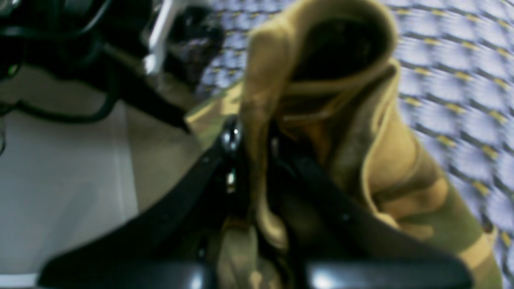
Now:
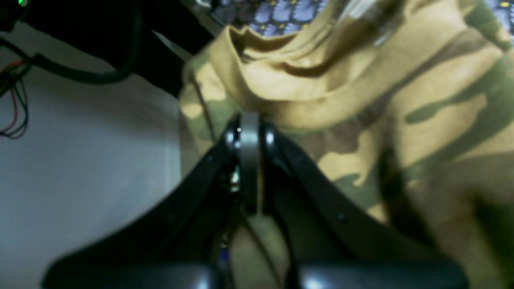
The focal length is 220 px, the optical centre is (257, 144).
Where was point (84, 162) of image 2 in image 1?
[15, 176]
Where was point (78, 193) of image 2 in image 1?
[11, 211]
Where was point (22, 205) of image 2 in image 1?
out of view
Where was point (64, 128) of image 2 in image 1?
out of view
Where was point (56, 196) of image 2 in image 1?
out of view
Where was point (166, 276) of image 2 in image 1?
on the gripper
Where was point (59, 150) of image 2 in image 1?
out of view
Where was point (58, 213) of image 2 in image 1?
out of view
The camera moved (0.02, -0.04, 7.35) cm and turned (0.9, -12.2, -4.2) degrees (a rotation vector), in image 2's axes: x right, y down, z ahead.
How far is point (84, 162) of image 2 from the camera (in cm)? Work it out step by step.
In image 1: (15, 176)
Lens distortion: too large to triangulate
Depth by eye ~ 104.0 cm
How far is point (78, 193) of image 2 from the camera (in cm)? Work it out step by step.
In image 1: (11, 211)
Lens distortion: too large to triangulate
Depth by eye ~ 97.7 cm
